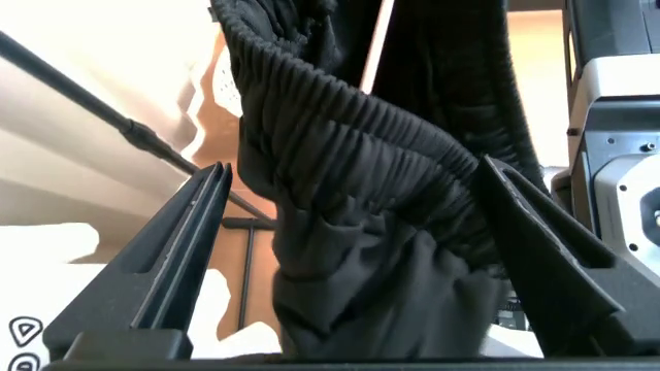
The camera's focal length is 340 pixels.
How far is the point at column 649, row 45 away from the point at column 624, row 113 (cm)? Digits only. 7.9
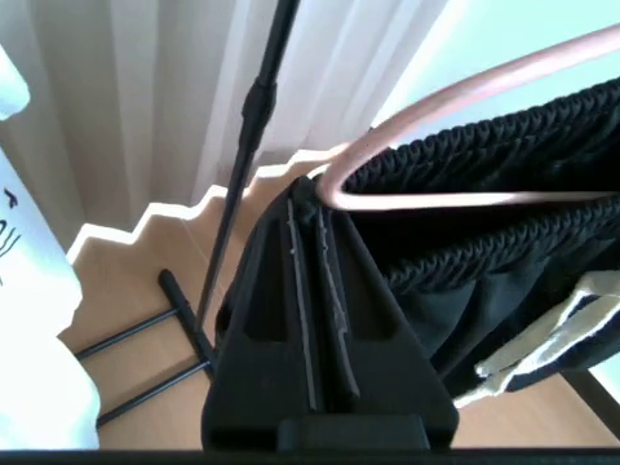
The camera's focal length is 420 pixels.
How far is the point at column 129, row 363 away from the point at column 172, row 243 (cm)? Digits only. 38.7
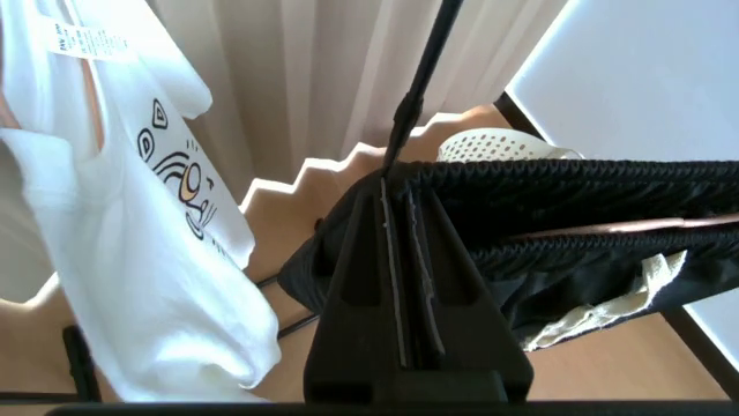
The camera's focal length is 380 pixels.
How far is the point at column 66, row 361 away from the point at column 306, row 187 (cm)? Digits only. 86.9
